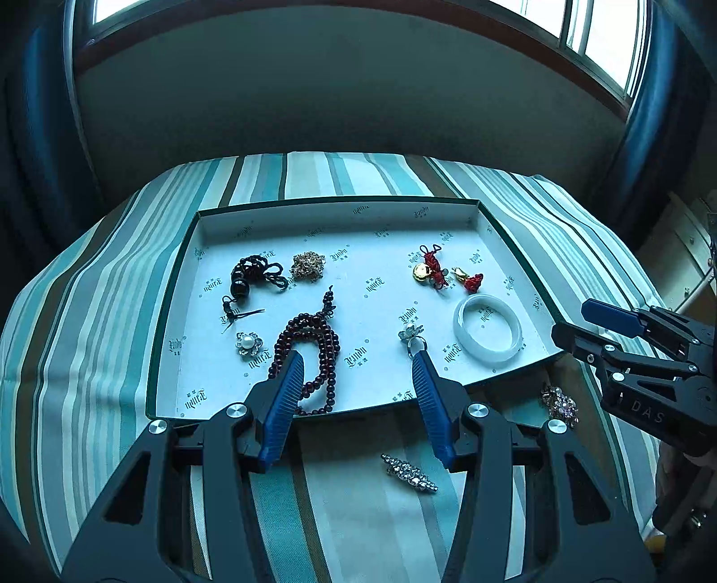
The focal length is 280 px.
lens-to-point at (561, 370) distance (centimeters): 20.4
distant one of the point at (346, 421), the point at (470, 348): point at (470, 348)
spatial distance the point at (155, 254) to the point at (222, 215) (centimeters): 10.1
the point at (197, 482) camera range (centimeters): 12.7
